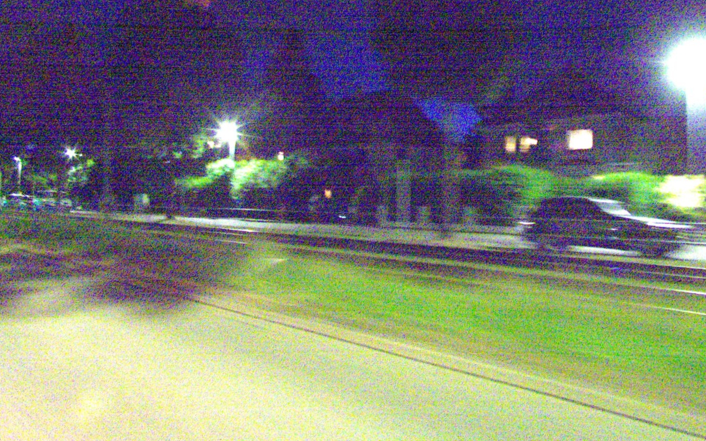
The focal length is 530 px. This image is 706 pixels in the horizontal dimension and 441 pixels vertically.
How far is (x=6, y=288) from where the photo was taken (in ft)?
30.4

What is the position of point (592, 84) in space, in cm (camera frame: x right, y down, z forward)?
(1663, -913, 3485)

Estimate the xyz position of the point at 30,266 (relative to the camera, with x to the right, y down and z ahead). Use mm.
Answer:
(-6974, 940, 12249)

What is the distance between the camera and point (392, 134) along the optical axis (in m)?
42.2

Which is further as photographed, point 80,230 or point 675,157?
point 675,157

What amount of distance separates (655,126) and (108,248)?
2951cm

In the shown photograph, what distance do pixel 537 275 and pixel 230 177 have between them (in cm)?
3118

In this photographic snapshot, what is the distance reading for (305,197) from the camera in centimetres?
3585

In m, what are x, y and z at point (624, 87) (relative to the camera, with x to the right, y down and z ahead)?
(18.61, -8.83, 34.34)

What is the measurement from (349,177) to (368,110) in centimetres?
1023

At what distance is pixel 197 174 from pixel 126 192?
10.8 meters

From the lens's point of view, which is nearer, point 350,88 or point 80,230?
point 80,230

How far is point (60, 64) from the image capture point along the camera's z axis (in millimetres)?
42976

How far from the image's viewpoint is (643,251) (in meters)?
13.1

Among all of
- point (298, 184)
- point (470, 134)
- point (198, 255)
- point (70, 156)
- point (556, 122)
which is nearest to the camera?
point (198, 255)

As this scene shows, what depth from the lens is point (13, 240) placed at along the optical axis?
17.3 m

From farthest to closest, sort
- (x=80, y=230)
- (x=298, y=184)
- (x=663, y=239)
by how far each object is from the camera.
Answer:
(x=298, y=184)
(x=80, y=230)
(x=663, y=239)

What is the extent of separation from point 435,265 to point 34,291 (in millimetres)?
7422

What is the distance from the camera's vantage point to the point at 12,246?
52.2 feet

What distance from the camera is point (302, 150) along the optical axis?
48.7m

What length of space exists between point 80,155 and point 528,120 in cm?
3639

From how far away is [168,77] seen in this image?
28.4m

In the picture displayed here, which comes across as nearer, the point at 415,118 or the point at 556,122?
the point at 556,122
